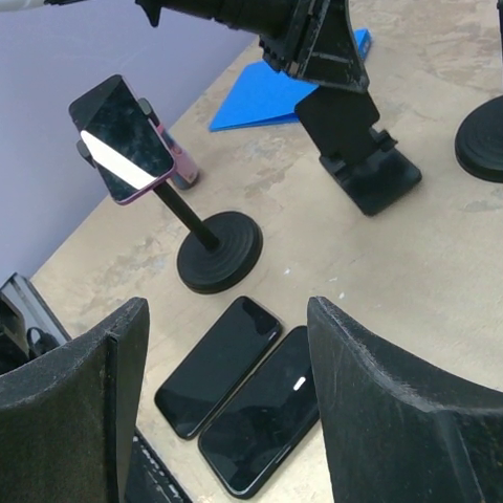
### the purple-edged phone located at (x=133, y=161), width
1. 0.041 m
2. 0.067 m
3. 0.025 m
2

